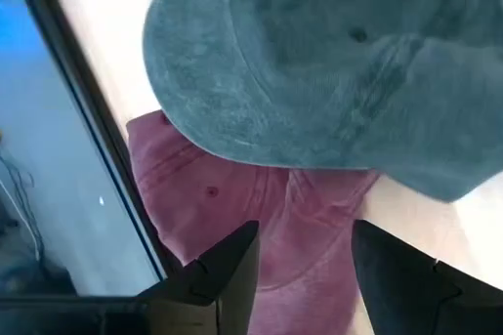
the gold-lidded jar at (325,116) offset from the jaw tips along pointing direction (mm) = not found
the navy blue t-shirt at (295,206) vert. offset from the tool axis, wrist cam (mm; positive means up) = navy blue t-shirt not found
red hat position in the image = (277,234)
